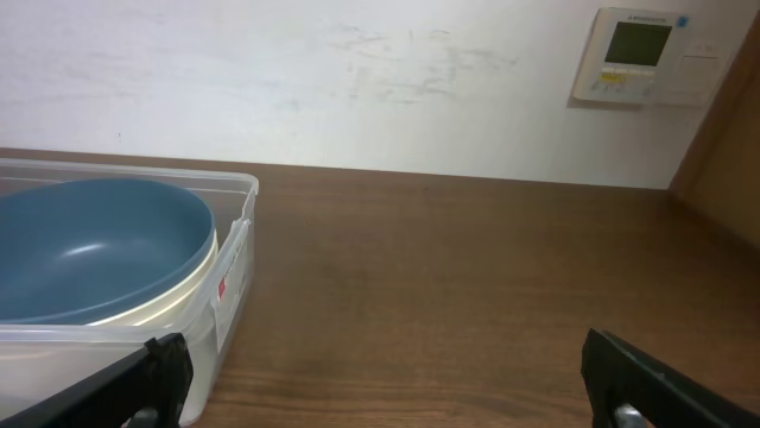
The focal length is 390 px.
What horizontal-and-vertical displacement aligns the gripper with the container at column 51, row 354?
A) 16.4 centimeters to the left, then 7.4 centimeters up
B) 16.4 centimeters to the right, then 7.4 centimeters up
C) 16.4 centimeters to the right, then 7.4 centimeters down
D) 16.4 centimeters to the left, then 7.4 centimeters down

D

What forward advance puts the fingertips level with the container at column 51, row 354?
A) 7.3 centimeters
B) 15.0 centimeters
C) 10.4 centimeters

A

